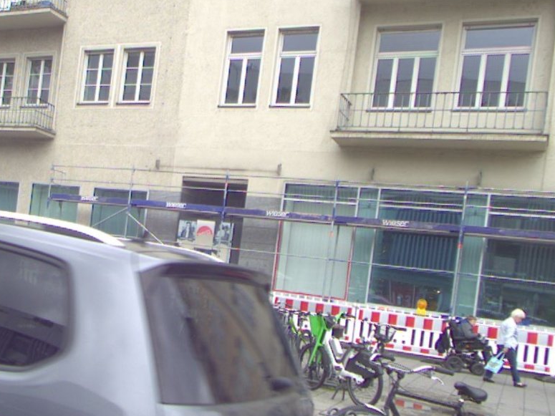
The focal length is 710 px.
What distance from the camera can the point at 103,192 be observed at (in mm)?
23285

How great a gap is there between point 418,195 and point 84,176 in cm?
1057

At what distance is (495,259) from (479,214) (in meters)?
1.15

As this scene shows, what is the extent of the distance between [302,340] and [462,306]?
165 inches

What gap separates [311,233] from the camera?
2136 centimetres

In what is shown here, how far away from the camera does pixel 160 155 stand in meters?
22.4

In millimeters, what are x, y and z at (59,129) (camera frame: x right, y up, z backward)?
(-7466, 2647, -23710)

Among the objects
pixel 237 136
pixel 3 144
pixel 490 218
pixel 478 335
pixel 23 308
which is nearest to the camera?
pixel 23 308

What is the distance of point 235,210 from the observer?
20.2 meters

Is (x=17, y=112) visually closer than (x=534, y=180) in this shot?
No

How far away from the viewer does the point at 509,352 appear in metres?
15.3

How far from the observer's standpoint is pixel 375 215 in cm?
1994

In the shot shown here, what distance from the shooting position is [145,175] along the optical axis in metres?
22.4

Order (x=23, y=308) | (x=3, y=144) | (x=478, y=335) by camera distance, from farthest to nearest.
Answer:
(x=3, y=144) > (x=478, y=335) > (x=23, y=308)

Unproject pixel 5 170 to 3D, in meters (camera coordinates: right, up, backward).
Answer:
(-9.69, 1.41, -24.21)

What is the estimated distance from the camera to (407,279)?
1938cm

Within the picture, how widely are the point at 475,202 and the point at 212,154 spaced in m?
7.37

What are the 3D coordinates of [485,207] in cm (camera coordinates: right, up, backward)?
(474, -3, -1829)

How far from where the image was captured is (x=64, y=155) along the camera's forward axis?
23.5 metres

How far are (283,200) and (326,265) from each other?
222 cm

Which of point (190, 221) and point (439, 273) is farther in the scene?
point (190, 221)

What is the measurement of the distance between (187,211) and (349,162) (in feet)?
15.8

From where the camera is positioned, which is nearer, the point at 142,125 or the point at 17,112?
the point at 142,125
